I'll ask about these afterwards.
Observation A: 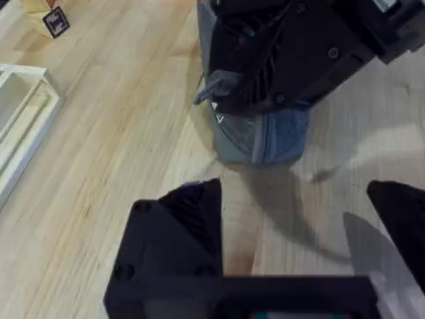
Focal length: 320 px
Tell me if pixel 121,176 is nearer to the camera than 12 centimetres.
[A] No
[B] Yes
[A]
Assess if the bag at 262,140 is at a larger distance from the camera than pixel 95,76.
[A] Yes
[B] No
[B]
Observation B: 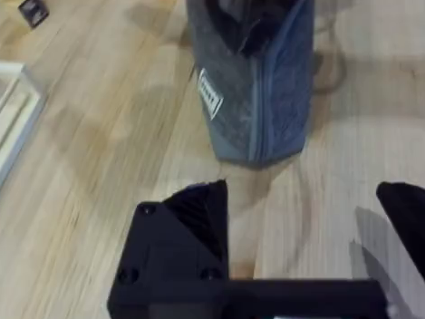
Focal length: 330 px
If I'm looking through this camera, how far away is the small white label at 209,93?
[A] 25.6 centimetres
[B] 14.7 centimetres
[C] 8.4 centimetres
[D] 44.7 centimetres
[A]
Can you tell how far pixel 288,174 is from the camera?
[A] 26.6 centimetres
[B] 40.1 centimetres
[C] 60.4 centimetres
[A]
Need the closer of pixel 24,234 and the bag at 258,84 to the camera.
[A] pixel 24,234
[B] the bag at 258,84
[B]
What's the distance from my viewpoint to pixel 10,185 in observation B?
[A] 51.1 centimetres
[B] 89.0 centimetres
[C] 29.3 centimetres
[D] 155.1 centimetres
[C]
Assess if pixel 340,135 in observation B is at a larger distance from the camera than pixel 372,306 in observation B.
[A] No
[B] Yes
[B]
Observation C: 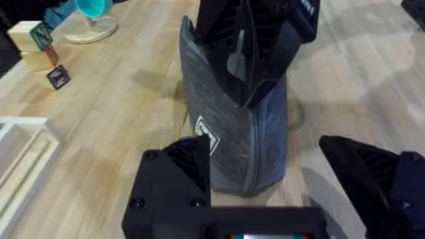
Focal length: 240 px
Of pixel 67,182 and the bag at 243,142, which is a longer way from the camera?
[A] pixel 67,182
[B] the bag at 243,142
[A]
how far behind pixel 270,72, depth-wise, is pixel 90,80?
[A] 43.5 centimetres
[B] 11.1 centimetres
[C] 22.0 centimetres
[C]
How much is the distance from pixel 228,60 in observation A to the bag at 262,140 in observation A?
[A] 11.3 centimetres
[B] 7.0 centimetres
[B]
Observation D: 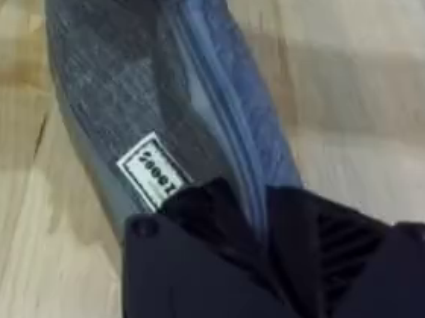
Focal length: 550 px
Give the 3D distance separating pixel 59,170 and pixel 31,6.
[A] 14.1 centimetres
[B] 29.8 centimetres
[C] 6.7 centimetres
[A]
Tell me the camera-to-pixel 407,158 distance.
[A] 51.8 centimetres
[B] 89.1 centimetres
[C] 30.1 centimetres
[C]
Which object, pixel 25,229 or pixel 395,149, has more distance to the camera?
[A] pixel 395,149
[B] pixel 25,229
[A]
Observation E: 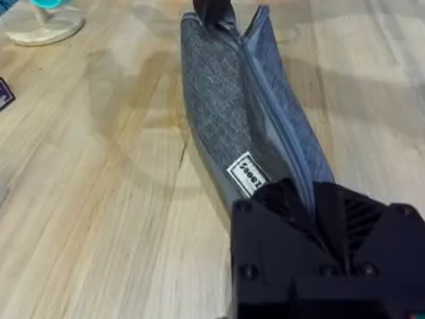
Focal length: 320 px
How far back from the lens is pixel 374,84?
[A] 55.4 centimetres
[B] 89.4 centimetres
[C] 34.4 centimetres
[C]
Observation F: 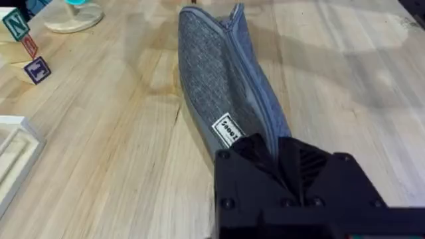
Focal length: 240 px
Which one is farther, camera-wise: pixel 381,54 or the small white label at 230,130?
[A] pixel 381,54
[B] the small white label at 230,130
[A]
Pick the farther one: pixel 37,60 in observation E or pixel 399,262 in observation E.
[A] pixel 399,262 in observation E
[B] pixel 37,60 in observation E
[B]
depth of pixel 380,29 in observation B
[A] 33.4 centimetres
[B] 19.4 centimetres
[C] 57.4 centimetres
[A]
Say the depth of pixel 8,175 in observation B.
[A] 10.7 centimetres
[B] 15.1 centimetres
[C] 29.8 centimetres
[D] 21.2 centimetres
[C]
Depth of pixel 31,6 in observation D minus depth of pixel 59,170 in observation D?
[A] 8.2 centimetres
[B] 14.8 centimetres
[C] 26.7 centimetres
[A]
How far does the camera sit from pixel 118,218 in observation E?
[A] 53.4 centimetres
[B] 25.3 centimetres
[B]
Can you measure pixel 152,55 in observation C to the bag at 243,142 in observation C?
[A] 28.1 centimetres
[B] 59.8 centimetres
[A]
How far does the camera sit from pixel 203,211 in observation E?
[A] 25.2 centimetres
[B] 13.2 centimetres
[A]
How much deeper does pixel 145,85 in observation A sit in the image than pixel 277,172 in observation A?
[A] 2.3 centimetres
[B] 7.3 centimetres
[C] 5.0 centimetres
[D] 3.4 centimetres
[B]
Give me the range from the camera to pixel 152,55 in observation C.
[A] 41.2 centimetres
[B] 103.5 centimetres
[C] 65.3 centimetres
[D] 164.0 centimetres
[A]
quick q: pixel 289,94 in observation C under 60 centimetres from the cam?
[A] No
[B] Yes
[B]
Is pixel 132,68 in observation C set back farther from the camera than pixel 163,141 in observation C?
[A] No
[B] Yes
[B]
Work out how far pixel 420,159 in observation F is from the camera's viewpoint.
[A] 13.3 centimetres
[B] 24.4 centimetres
[B]
